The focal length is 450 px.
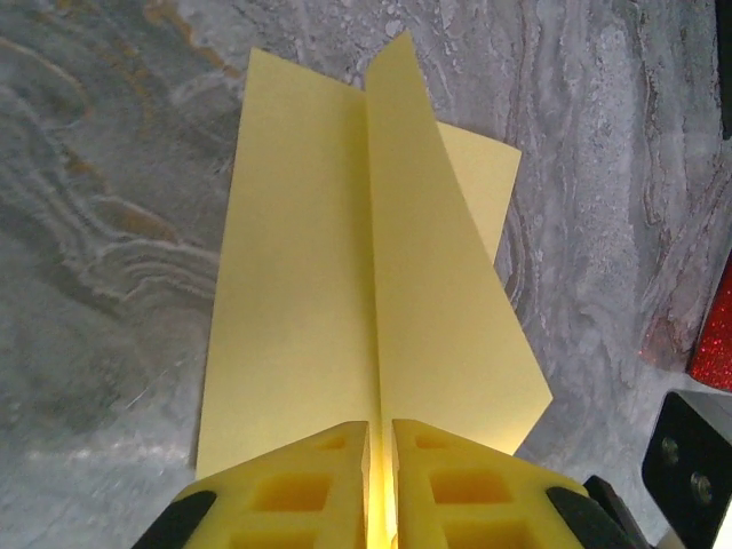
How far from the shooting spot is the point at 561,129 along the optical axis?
0.174 meters

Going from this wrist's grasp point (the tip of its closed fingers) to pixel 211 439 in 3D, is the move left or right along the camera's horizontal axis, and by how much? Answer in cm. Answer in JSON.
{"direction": "left", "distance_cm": 4.1}

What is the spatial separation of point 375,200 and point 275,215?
25 millimetres

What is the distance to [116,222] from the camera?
0.086 metres

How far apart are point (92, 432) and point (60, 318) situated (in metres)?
0.026

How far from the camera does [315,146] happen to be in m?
0.107

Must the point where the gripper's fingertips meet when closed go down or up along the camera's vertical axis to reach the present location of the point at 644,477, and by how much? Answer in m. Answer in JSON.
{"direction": "down", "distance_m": 0.043}

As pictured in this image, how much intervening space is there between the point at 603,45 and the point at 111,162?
0.185m

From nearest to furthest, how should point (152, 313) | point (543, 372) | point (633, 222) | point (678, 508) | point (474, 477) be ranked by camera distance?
point (474, 477), point (152, 313), point (678, 508), point (543, 372), point (633, 222)

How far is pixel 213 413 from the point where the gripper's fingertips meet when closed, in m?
0.042

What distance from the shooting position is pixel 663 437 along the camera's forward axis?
0.162 metres

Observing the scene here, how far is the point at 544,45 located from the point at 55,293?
6.40 inches

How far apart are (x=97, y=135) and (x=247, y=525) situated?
7.1 centimetres

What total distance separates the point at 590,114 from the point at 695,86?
0.116m

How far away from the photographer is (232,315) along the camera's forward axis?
0.344 ft

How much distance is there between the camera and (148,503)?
10.3 cm

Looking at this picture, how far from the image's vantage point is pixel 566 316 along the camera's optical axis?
0.214 meters

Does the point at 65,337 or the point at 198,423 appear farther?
the point at 198,423

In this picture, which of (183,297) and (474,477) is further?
(183,297)

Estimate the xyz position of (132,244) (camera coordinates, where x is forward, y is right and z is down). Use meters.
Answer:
(0.088, -0.047, -0.006)

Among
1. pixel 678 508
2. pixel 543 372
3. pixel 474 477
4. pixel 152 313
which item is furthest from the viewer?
pixel 543 372

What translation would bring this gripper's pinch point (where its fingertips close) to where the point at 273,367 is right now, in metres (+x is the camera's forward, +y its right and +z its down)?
(0.020, -0.026, -0.012)

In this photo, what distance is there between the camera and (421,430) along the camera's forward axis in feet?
0.272

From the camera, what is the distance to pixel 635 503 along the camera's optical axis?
381mm

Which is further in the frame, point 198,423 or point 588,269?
point 588,269

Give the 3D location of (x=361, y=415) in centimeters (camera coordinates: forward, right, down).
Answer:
(13.2, -0.3, 4.1)

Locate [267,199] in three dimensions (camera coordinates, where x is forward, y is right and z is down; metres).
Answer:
(0.103, -0.024, -0.017)
